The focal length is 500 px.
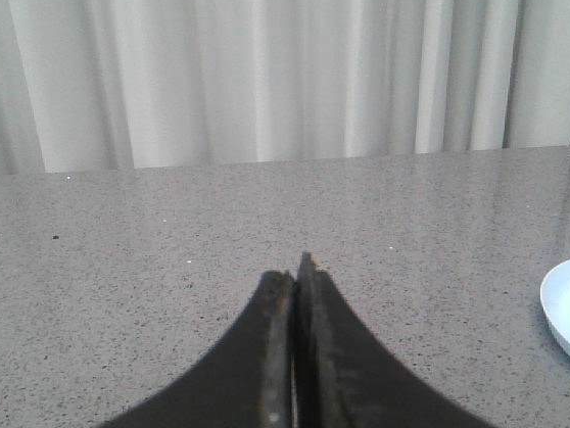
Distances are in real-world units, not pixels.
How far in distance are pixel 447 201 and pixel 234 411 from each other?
56.7 centimetres

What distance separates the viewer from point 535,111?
75.4 cm

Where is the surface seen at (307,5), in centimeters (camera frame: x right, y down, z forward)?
(3.2, -28.9, 68.5)

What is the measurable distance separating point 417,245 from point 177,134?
40.5cm

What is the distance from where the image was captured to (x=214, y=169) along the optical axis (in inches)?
28.96

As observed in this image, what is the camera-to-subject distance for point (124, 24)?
67.0cm

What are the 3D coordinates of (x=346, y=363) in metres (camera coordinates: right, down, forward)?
(0.010, 0.023, 0.078)

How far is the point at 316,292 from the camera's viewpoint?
0.104 meters

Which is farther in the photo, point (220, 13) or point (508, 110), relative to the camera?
point (508, 110)

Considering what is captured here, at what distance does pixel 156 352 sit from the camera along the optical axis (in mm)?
378

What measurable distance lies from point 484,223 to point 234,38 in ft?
1.352

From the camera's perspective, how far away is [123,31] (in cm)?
67.5

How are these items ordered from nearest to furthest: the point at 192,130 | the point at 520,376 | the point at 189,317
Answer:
1. the point at 520,376
2. the point at 189,317
3. the point at 192,130

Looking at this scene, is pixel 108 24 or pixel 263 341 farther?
pixel 108 24

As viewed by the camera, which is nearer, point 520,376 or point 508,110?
point 520,376

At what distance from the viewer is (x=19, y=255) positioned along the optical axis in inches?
20.73

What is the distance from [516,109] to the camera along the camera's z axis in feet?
2.487

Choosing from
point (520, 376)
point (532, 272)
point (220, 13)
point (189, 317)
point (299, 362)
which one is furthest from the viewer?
point (220, 13)

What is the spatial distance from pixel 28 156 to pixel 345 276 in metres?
0.555

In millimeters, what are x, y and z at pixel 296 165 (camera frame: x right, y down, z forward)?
(17, -71, 733)

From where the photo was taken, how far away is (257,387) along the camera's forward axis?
71 millimetres

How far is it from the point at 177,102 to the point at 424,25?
0.367 meters

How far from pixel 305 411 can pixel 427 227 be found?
1.538 feet
